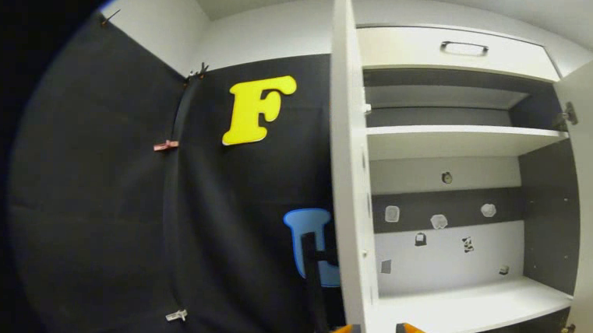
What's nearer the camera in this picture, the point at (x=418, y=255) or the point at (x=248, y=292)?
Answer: the point at (x=418, y=255)
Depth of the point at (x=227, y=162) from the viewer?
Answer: 80.6cm
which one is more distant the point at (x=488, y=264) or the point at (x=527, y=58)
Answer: the point at (x=488, y=264)
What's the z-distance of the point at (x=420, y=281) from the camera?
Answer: 53.0cm
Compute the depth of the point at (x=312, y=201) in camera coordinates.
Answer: 69.9cm
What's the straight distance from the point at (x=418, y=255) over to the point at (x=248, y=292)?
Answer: 53.4cm
